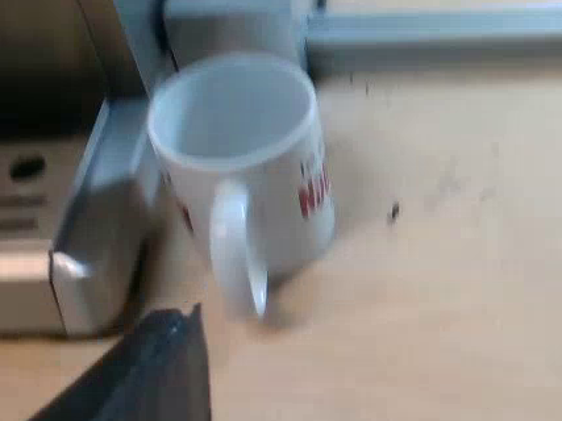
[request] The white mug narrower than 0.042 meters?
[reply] no
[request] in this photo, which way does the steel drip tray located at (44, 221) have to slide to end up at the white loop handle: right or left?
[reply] right
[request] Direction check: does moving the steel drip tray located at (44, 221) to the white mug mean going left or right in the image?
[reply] right
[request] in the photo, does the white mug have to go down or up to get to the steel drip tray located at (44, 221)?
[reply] down
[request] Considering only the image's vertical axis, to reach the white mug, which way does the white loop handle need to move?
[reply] up
